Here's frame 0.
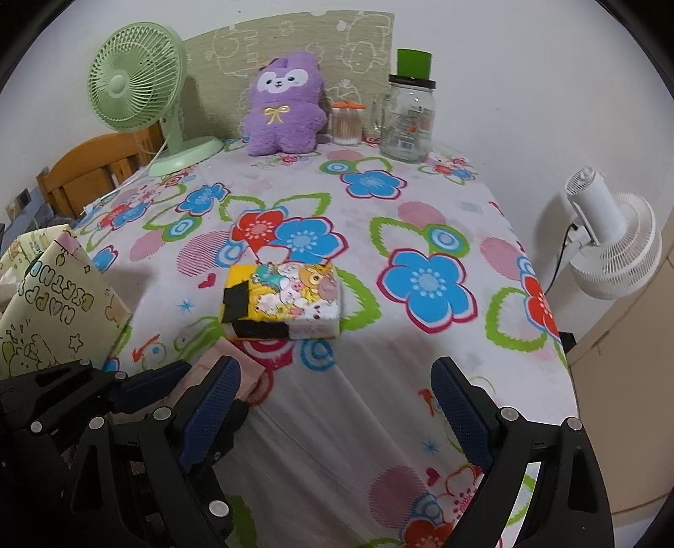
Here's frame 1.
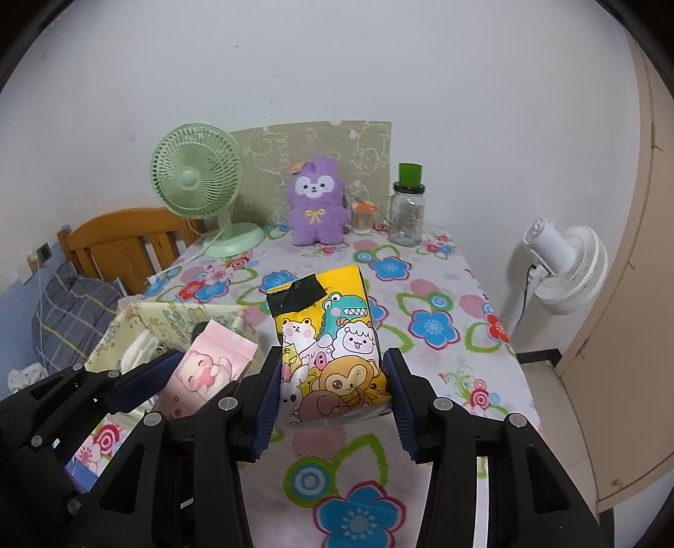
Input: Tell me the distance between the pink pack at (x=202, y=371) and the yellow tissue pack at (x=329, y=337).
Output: about 7.8 centimeters
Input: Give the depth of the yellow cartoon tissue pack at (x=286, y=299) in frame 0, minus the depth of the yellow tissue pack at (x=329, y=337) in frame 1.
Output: 4.4 centimeters
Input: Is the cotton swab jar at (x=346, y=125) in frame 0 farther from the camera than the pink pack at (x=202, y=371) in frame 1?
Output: yep
